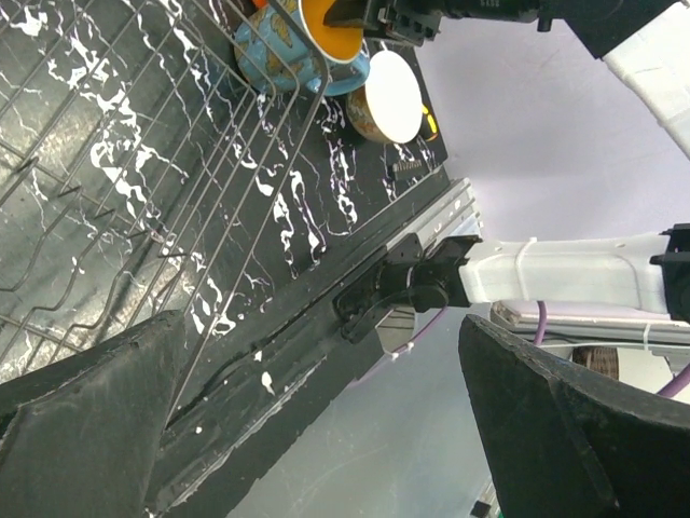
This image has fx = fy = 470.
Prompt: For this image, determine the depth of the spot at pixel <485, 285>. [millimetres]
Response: about 517 millimetres

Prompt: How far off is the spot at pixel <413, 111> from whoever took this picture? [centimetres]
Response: about 62.6 centimetres

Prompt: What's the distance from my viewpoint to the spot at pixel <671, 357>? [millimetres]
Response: about 744 millimetres

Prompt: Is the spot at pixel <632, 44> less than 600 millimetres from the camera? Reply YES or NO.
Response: YES

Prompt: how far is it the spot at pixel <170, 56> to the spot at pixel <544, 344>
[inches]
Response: about 29.9 inches

